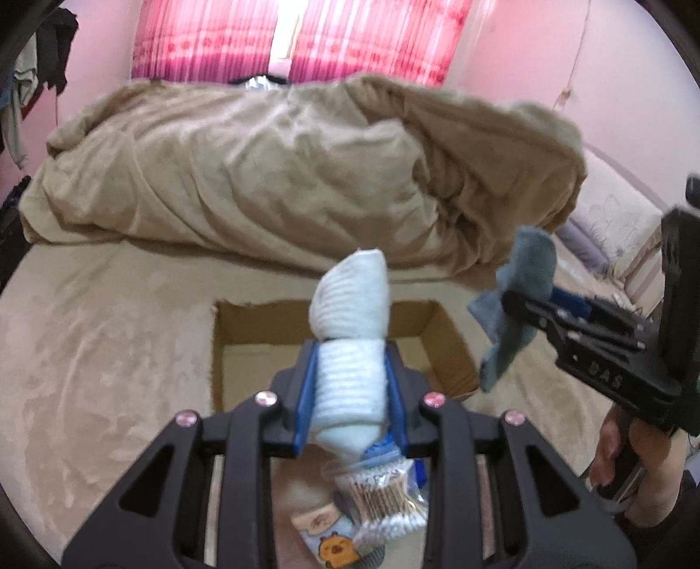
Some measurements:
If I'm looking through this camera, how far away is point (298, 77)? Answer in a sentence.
Point (298, 77) lies at roughly 1.864 m from the camera.
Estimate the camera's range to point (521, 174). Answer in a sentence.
In this image, the depth of point (521, 174) is roughly 0.311 m.
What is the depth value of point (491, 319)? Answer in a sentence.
Along the camera's viewing axis, point (491, 319) is 0.178 m out.
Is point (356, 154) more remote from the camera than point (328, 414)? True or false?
True.
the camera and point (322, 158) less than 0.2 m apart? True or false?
False.
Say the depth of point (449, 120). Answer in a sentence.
Seen from the camera, point (449, 120) lies at a depth of 0.326 m.
